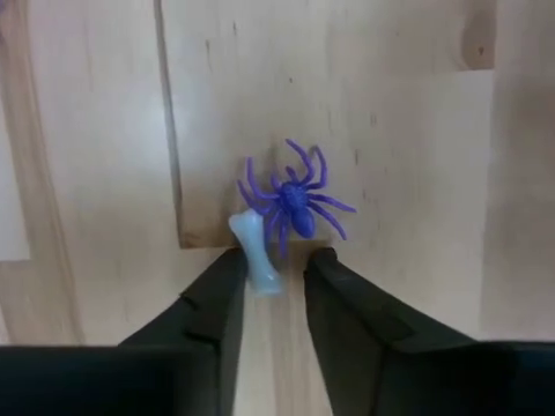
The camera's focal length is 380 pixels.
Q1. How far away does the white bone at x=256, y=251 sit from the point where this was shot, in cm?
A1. 10.4cm.

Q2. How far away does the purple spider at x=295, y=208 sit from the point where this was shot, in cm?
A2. 10.4cm.

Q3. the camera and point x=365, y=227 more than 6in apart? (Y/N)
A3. N.

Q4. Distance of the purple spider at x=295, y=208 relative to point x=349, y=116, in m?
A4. 0.028m.

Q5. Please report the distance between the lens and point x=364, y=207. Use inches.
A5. 4.2in.

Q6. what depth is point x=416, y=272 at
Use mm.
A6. 113mm.

